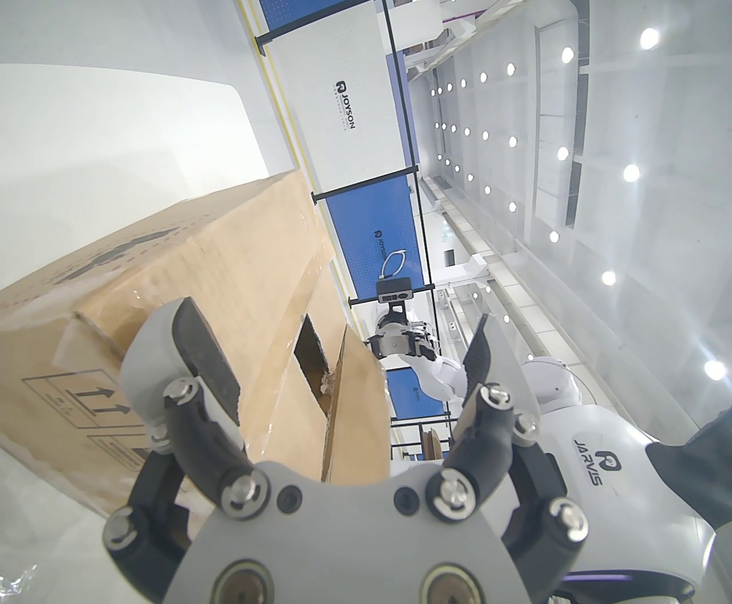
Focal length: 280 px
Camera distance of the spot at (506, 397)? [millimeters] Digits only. 78
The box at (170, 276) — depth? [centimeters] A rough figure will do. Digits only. 11
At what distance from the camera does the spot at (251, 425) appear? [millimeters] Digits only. 148
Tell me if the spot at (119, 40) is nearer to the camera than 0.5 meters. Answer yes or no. No.
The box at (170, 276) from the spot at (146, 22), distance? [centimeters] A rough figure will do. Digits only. 178
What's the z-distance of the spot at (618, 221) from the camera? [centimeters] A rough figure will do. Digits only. 354
